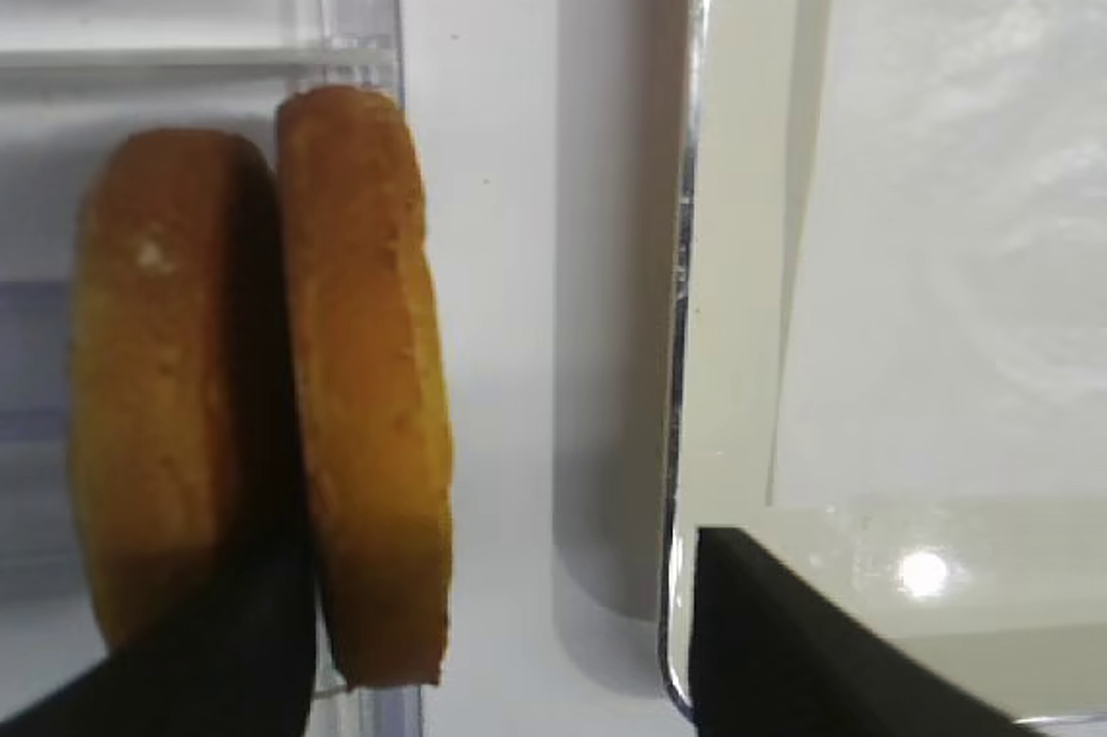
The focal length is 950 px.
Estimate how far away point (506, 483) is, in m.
0.231
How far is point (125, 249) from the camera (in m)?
0.118
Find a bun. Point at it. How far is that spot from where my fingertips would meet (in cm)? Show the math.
Where the fingertips would meet: at (510, 595), depth: about 12.1 cm
Bun: at (377, 441), depth: about 11.6 cm
Forward = object depth - fingertip depth = 11.6 - 12.1 = -0.5 cm
Right of the fingertips: about -1.6 cm
Down from the fingertips: about -2.0 cm
Straight-line distance = sqrt(forward^2 + right^2 + down^2) = sqrt((-0.5)^2 + (-1.6)^2 + (-2.0)^2) = 2.6 cm
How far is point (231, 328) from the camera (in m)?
0.122
